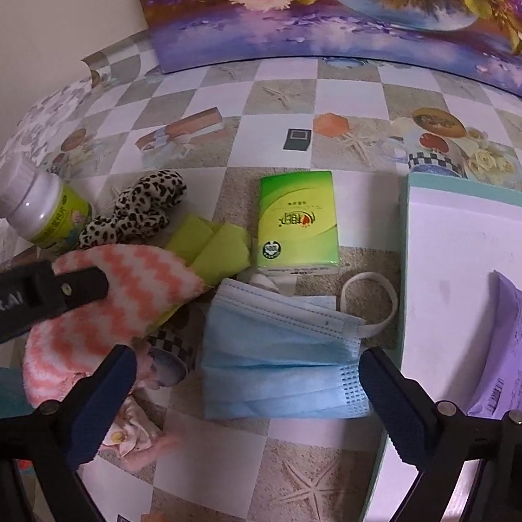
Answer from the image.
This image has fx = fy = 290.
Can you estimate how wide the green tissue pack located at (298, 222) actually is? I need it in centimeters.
Approximately 4.6 centimeters.
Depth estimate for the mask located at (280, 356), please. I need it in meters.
About 0.138 meters from the camera.
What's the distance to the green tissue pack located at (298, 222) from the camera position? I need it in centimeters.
Roughly 16.3 centimeters.
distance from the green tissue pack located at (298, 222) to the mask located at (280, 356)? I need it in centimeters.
About 7.6 centimeters, straight-line.
